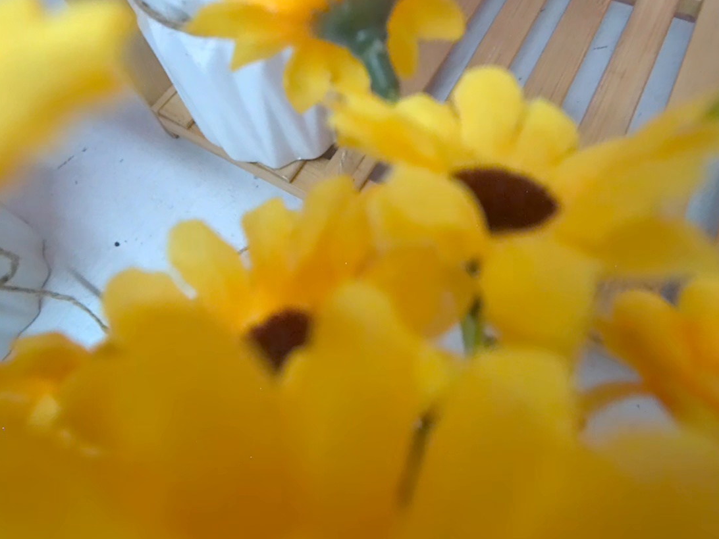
<question>Find the depth of point <132, 0>. [cm]</question>
<answer>15.1 cm</answer>
<question>Find the depth of point <72, 330>. [cm]</question>
<answer>21.2 cm</answer>
<question>Find the depth of point <505, 9>. [cm]</question>
<answer>22.5 cm</answer>
<question>Find the depth of point <187, 39>. [cm]</question>
<answer>14.8 cm</answer>
<question>Find the depth of point <598, 129>. [cm]</question>
<answer>18.9 cm</answer>
